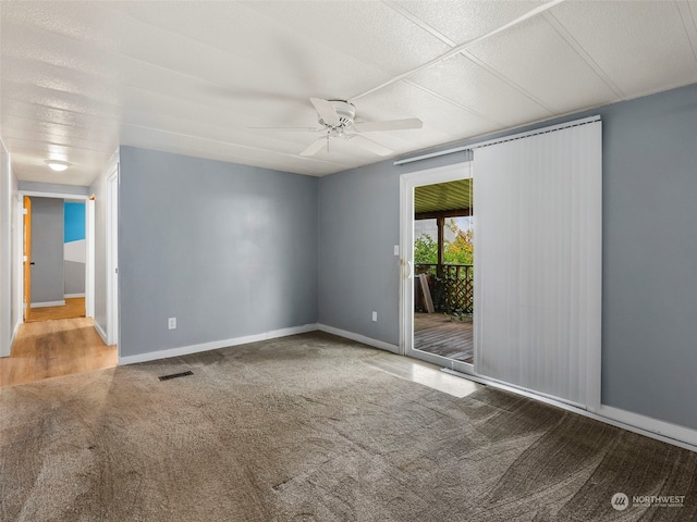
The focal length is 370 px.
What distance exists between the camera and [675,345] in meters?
2.32

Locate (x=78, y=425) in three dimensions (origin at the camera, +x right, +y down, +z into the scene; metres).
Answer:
(-1.81, 1.11, 2.49)

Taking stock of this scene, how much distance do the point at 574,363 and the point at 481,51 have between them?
2258 millimetres

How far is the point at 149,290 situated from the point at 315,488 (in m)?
2.91

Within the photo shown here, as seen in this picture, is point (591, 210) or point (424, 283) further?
point (424, 283)

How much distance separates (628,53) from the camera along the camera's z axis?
1.91m

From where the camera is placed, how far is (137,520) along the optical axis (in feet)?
5.38

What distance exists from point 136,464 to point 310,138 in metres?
2.74

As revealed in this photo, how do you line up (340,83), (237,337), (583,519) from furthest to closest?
1. (237,337)
2. (340,83)
3. (583,519)

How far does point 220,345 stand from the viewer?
437cm

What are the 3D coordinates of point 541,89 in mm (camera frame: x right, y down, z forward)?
(1232, -1093, 2357)

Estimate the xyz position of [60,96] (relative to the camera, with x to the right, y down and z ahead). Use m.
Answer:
(-1.88, -1.08, 2.41)

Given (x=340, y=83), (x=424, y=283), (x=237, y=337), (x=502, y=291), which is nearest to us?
(x=340, y=83)

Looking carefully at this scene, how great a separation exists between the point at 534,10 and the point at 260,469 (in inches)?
102

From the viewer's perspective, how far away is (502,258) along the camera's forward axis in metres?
3.19

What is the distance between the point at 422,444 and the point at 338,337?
267 cm

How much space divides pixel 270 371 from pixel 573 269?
109 inches

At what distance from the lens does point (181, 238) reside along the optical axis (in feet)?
13.3

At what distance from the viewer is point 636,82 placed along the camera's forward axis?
2.23m

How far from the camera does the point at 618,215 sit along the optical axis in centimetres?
255

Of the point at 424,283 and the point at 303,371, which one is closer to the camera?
the point at 303,371

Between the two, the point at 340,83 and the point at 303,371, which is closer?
the point at 340,83

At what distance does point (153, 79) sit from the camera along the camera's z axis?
2184 millimetres
